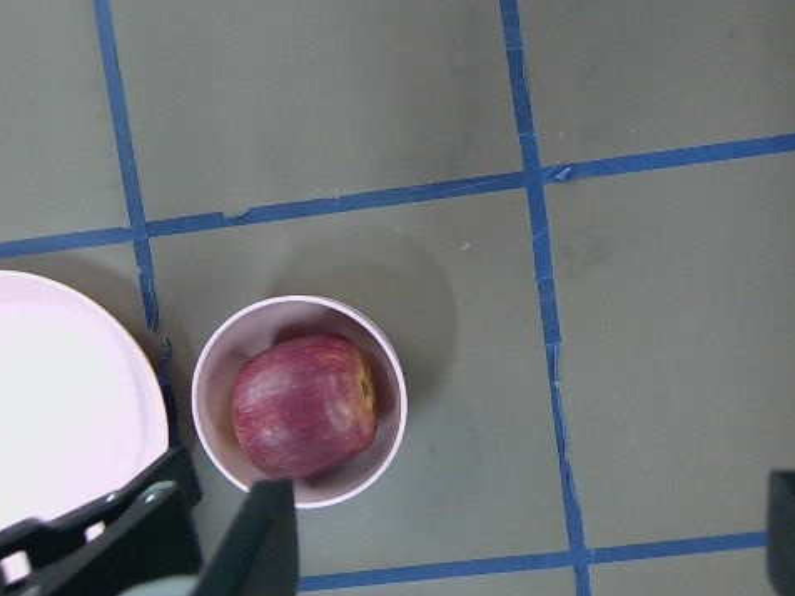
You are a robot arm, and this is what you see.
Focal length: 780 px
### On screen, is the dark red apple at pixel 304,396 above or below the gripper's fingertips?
Above

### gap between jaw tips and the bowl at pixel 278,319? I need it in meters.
0.312 meters

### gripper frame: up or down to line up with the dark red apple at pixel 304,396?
Down

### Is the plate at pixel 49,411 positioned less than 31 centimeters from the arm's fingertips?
No

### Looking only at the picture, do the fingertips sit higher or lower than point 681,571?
Higher

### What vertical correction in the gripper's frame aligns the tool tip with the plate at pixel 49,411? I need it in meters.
Down: 0.097 meters

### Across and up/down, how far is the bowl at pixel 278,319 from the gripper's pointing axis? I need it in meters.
Left: 0.125 meters, then down: 0.032 meters

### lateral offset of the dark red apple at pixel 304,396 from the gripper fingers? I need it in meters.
Left: 0.100 meters

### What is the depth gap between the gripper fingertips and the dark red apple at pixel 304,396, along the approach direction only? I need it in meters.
0.238 meters

